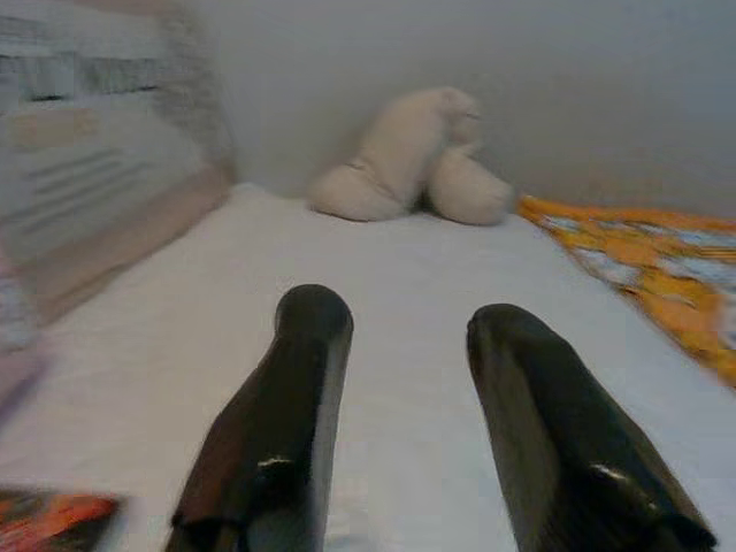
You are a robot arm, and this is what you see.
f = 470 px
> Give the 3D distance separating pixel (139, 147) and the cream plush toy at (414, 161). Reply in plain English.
Looks like 21.6 inches.
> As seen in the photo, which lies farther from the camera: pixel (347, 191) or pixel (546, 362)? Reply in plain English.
Pixel (347, 191), I'd say.
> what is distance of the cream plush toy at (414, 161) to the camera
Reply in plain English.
40.7 inches.
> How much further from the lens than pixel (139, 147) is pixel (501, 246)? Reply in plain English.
Just about 5.1 inches.
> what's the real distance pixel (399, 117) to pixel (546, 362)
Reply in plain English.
Looks like 40.6 inches.
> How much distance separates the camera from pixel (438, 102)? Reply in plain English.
Its depth is about 40.5 inches.
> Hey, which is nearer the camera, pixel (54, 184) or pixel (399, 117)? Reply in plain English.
Pixel (54, 184) is closest.
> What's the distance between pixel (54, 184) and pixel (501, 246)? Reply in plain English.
roughly 30.1 inches
